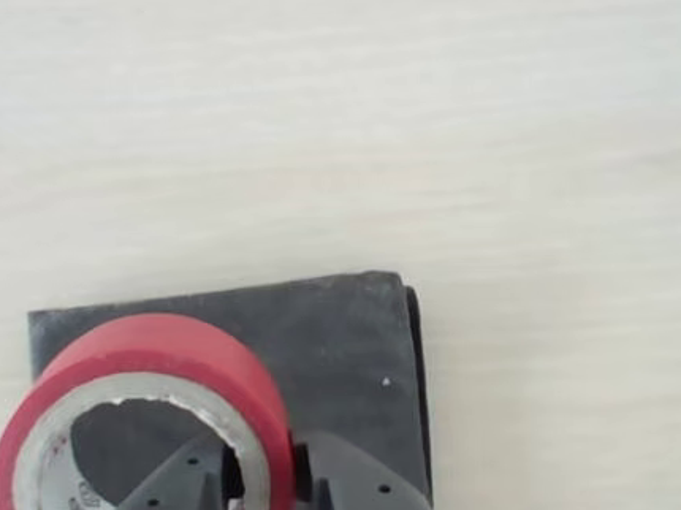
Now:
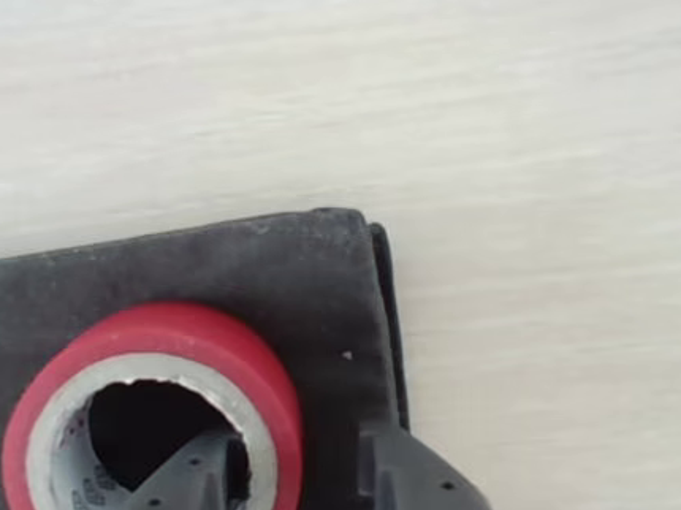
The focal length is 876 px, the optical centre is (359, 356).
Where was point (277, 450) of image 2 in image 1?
moved
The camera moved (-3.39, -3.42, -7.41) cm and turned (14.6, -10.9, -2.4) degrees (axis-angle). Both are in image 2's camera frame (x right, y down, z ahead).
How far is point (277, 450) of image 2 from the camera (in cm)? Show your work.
Match in image 1: it moved, so can't triangulate
Depth by eye ≈ 13.9 cm
